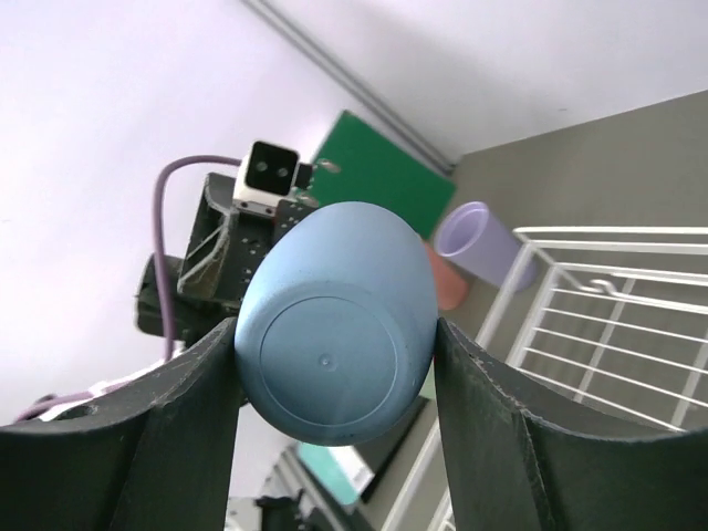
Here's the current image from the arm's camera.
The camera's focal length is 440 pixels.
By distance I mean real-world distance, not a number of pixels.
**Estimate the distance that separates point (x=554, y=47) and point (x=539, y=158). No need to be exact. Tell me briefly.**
Roughly 19 cm.

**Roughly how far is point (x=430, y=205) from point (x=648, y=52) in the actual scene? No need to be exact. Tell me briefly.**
Just about 44 cm.

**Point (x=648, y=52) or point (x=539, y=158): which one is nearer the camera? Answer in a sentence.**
That's point (x=648, y=52).

